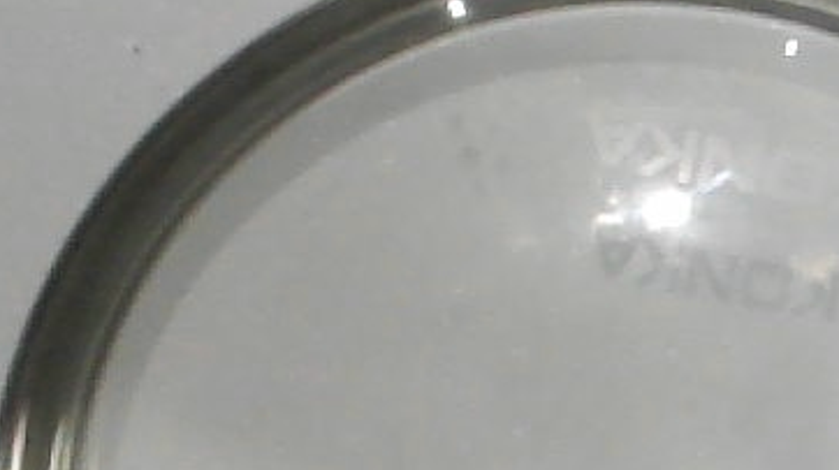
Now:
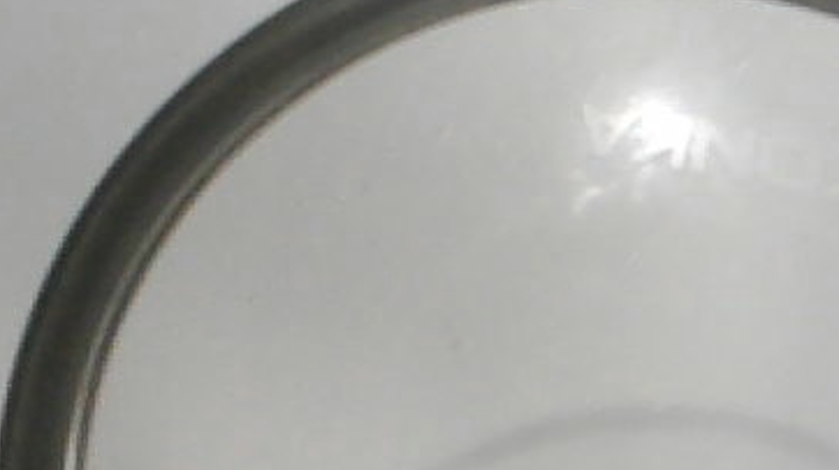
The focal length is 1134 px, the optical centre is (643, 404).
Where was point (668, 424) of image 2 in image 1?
[802, 314]
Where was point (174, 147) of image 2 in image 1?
moved
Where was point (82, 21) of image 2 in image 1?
out of view
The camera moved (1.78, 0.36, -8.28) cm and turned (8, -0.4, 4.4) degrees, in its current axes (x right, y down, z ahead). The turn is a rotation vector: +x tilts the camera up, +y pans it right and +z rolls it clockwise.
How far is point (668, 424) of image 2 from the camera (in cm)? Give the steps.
Match in image 1: (802, 314)
Lens distortion: small
With the camera's turn undone = (802, 314) rotated by (-8, 0.4, -4.4) degrees = (808, 460)
Shift in x = 808 - 668 = 140 px
Pixels from centre = 808 - 643 = 165 px
Depth = (focal length × move right - pixels from centre × move ahead) / shift = (1134 × 1.78 - 165 × (-8.28)) / 140 = (2018.52 - (-1366.2)) / 140 = 3384.72 / 140 = 24.2 cm
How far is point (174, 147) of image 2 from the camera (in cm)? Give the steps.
Match in image 1: it moved, so can't triangulate
Depth ≈ 15.3 cm
